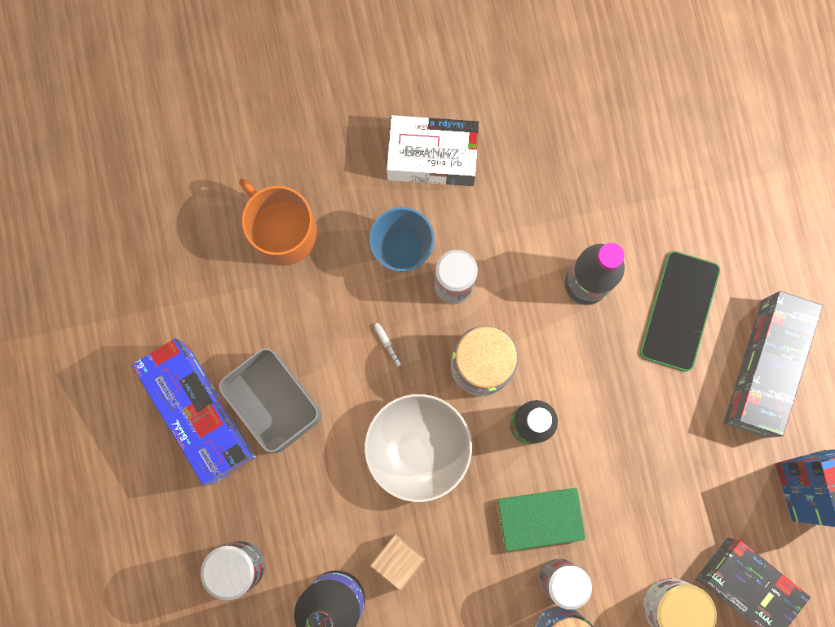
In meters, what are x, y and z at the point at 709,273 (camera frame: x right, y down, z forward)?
(0.396, -0.054, 1.764)

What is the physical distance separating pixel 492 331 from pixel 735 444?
383mm

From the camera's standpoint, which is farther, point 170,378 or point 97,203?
point 97,203

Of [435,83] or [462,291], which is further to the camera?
[435,83]

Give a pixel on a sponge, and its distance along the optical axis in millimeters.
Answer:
[541,519], 1708 millimeters

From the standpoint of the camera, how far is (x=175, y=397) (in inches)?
65.27

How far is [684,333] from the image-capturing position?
1754mm

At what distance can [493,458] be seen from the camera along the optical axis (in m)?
1.743

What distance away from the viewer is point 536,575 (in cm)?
172.4

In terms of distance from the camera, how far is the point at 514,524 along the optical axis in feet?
5.602

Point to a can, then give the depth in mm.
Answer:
(565, 584), 1591 mm

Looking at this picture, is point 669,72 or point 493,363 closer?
point 493,363

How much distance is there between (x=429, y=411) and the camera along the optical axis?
1.733m

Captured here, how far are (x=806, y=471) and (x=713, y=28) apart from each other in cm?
62.9

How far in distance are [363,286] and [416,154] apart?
0.632 feet

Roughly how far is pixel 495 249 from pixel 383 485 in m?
0.356

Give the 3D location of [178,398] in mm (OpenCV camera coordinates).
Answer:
(-304, 108, 1658)

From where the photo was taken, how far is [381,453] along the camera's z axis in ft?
5.665

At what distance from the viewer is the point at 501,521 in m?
1.712
